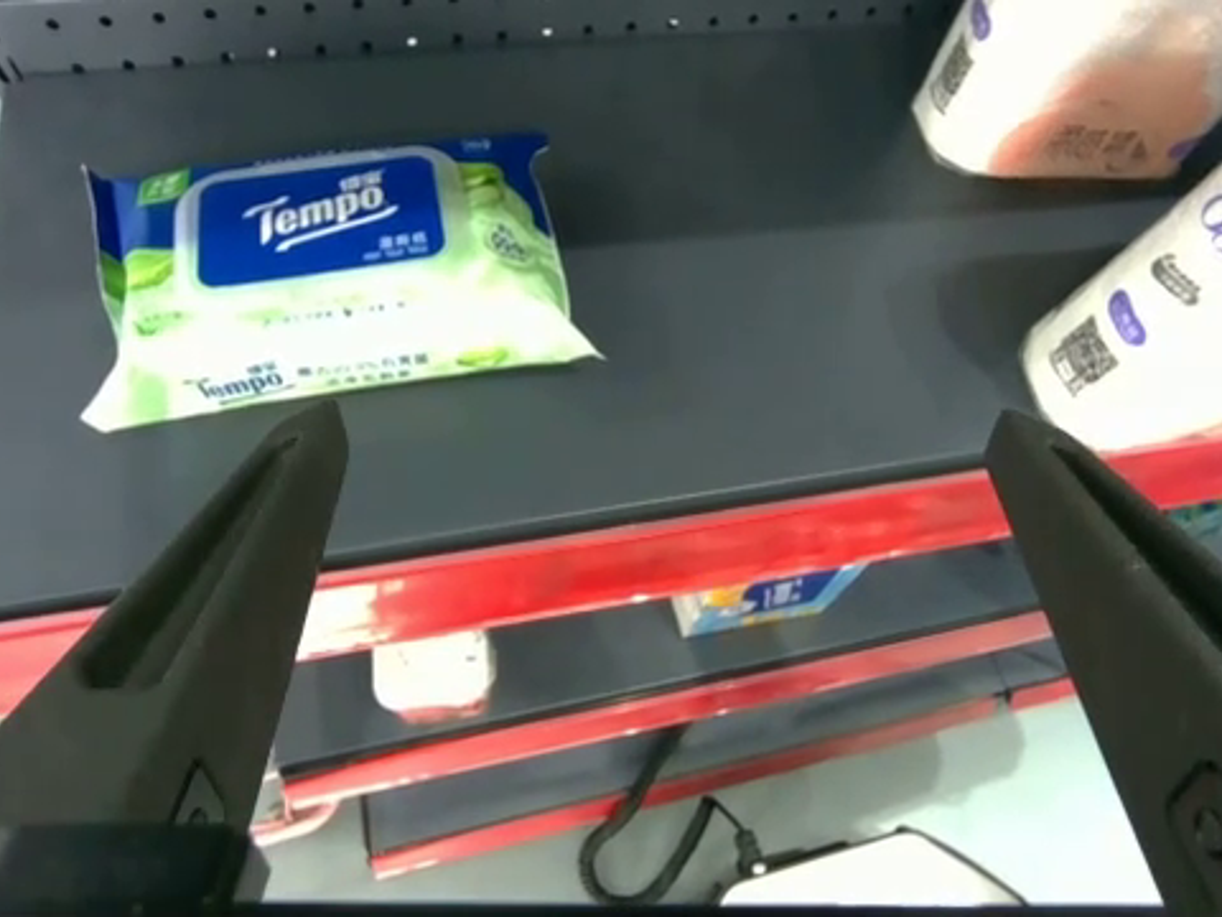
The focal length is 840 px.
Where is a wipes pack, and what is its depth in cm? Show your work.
Pixel: (332, 271)
Opposite edges: (106, 301), (551, 234)
Apparent size = sqrt((551 - 106)^2 + (301 - 234)^2) = 450 px
Real size ≈ 17.8 cm
Distance = focal length * real size / apparent size = 840 * 17.8 / 450 = 33.2 cm
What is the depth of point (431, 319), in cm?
31.3
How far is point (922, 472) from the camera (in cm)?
35.4
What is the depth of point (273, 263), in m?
0.309
